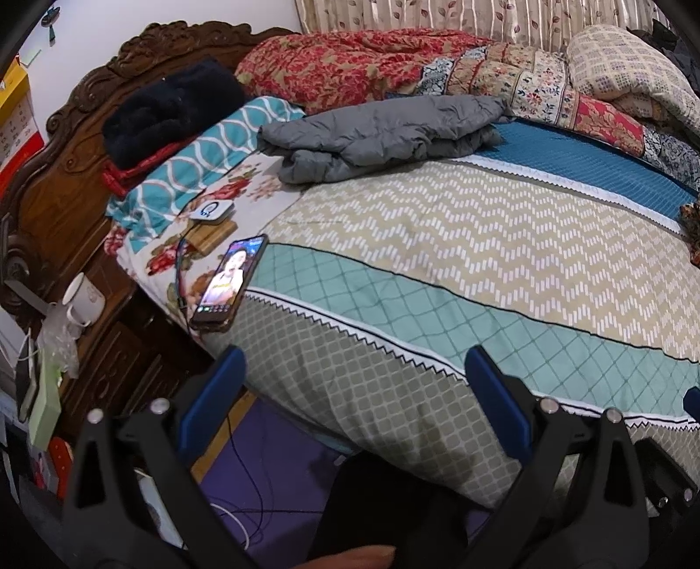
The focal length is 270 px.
- how far is pixel column 288, row 114 from pixel column 293, row 318 in real life
- The straight-line distance between pixel column 293, row 318 and pixel column 288, row 114 is 778 millimetres.
- Can you tell if pixel column 293, row 318 is more than 390 millimetres away from the camera? Reply YES or NO.
- NO.
- How far does the camera sit from pixel column 219, row 212?
- The picture puts pixel column 219, row 212 at a depth of 435 millimetres.
- Report the point-to-point distance between pixel column 168, row 281 and pixel column 270, row 247.
- The actual distance between pixel column 168, row 281 and pixel column 270, row 247 is close to 199 millimetres.
- Pixel column 270, row 247 vs pixel column 529, row 108: is the first one farther from the camera? Reply YES or NO.
- NO.
- How much greater is the camera distance to pixel column 288, row 114 than to pixel column 438, row 224?
- With pixel column 438, row 224 set to zero depth, pixel column 288, row 114 sits at 429 millimetres.
- What is the distance between the camera and pixel column 168, row 281?
- The range from the camera to pixel column 168, row 281 is 377 millimetres.
- What distance is there between pixel column 219, row 212 and pixel column 438, row 224?
- The distance of pixel column 219, row 212 from pixel column 438, row 224 is about 370 millimetres.
